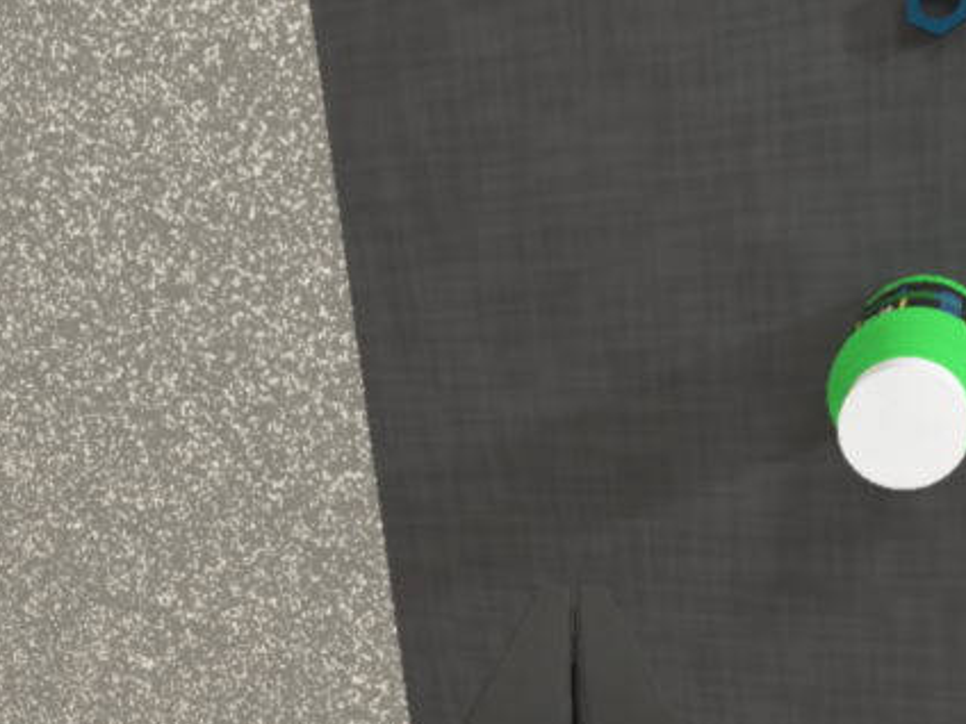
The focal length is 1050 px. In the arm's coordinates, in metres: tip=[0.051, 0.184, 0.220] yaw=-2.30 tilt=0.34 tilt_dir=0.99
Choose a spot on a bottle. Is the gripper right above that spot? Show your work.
Bottle: pixel (910, 385)
Going straight down, the gripper lands at: (806, 333)
Offset right in the picture ~ 0.039 m
Offset up in the picture ~ 0.012 m, ignoring height (the point only appears below the landing spot because of the viewpoint)
Picture right, in the arm's axes = (cos(yaw), sin(yaw)) = (cos(-2.30), sin(-2.30)) = (-0.666, -0.746)
Picture up, in the arm's axes = (-sin(yaw), cos(yaw)) = (0.746, -0.666)
Move = offset right * picture right + offset up * picture up = 0.039 * (-0.666, -0.746) + 0.012 * (0.746, -0.666) = (-0.017, -0.037) m
New position = tip + move = (0.051, 0.184) + (-0.017, -0.037) = (0.034, 0.147) m
Length of the move = sqrt((-0.017)**2 + (-0.037)**2) = 0.041 m
Lined up (within 0.02 m)? 0.041 >= 0.02, so no
